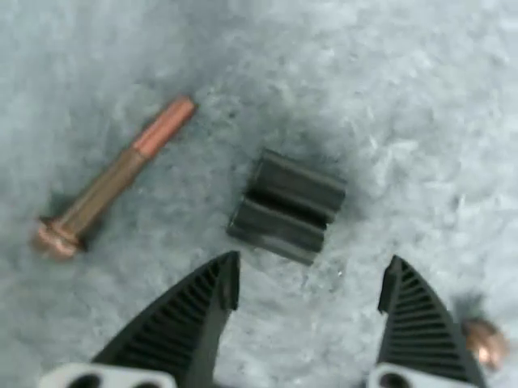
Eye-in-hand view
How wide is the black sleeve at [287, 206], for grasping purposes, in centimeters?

3.3 centimeters

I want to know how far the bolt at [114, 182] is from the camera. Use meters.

0.130 meters

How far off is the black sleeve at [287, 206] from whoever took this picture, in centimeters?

13.3 centimeters

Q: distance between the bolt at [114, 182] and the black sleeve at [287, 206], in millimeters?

62 millimeters

